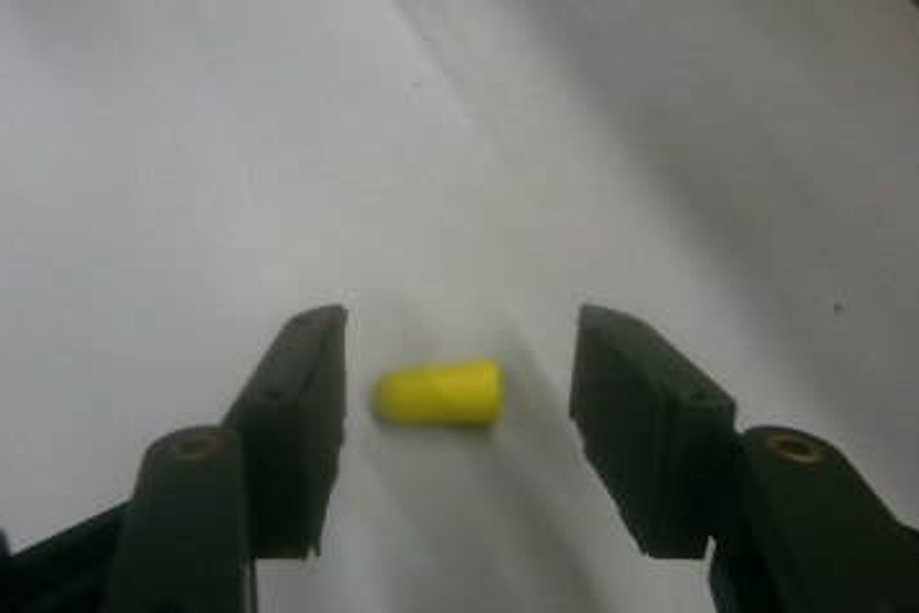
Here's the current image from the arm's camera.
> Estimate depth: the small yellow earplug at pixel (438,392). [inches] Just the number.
4.3
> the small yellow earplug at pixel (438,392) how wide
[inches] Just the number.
0.5
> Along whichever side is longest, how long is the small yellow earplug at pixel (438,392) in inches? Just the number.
1.0
